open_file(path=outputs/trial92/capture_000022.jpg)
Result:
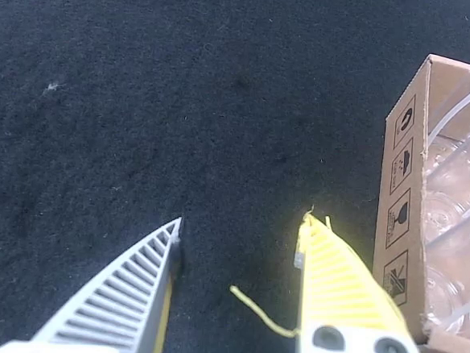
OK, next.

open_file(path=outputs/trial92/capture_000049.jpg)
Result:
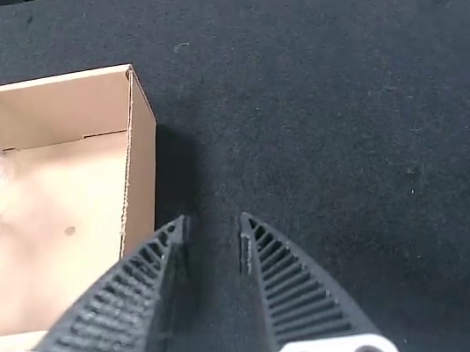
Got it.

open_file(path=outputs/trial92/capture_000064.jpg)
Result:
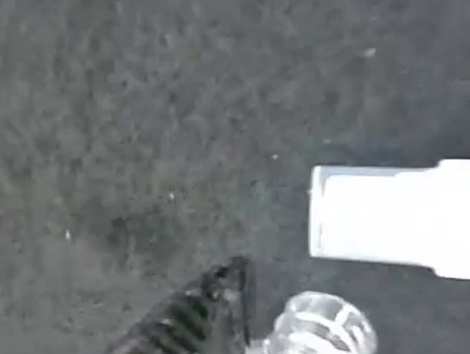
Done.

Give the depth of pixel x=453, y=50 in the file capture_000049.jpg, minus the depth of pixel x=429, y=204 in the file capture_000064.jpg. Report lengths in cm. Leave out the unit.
18.2
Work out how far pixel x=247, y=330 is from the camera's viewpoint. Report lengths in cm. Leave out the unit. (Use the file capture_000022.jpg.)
16.7
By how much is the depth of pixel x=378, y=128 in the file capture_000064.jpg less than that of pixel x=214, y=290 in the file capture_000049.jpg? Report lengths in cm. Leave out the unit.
10.5
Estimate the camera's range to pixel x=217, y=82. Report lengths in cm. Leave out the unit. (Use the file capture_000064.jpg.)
12.3
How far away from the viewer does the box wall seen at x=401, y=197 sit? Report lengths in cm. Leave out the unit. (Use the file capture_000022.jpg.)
18.0
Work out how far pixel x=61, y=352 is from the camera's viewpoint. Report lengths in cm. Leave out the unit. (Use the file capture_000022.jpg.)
6.3
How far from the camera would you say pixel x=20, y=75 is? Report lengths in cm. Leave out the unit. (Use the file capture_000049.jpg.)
35.5
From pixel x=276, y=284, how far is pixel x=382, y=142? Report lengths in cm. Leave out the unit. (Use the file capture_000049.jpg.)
19.1
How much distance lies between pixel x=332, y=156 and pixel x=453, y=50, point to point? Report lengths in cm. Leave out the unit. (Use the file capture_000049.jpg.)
13.0
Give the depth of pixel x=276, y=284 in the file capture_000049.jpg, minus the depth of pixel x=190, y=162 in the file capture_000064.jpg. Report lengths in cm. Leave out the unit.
-2.8
